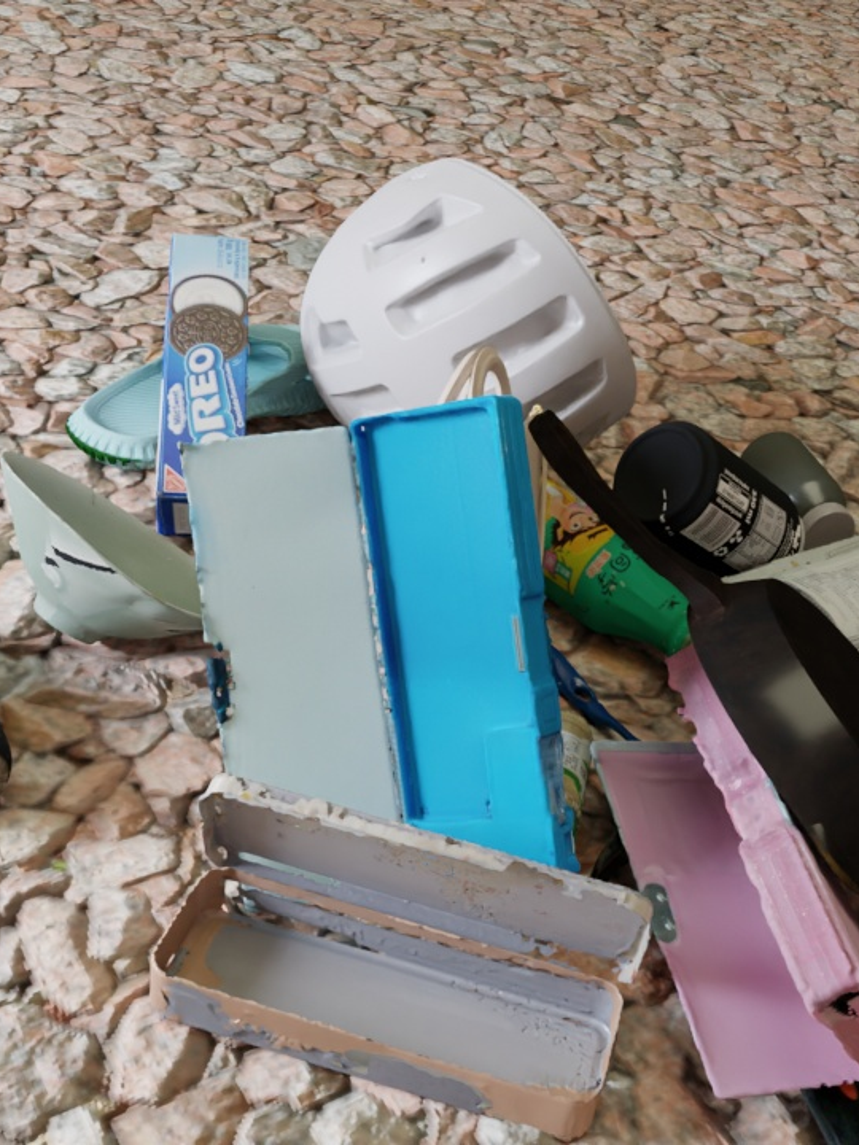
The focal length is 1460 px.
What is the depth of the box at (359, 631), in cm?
74.1
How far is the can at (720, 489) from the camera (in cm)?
99.0
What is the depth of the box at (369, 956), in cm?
67.2
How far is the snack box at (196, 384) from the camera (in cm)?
100.7
